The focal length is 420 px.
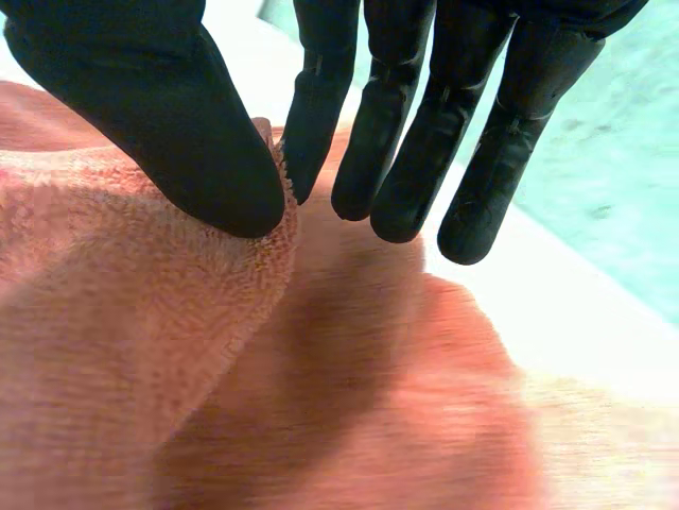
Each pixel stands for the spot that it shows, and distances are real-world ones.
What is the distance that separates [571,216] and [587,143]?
110 millimetres

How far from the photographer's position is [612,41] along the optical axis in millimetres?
584

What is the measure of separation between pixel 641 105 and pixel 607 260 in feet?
0.739

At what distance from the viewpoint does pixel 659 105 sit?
569 millimetres

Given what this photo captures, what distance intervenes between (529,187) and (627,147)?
0.140 meters

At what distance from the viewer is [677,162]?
0.568 m

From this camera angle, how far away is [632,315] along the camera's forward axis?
0.577 m

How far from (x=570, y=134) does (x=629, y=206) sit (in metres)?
0.137

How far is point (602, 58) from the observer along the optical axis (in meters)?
0.594

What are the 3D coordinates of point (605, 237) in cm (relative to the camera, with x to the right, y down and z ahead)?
(41.0, -2.1, 63.0)

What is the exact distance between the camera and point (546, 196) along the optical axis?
0.665 meters

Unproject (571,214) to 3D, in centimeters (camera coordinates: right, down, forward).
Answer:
(36.9, -5.9, 65.0)

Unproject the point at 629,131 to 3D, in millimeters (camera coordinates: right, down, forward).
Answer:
(420, -172, 591)

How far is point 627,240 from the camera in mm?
615

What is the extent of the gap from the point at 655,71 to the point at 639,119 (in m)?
0.063

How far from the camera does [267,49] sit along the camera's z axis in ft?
2.356

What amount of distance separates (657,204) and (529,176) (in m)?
0.175

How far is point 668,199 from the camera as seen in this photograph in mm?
580
